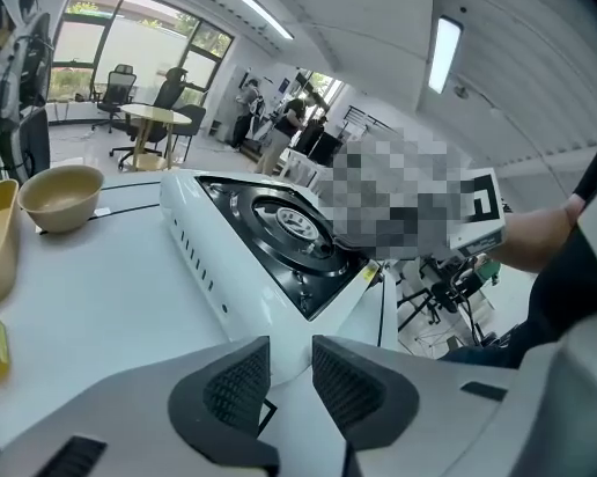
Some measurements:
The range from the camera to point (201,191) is 17 cm.
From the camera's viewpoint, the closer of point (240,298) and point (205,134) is point (240,298).
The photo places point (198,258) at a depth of 14 cm.
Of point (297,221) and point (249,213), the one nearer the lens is point (249,213).
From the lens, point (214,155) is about 299 cm away.
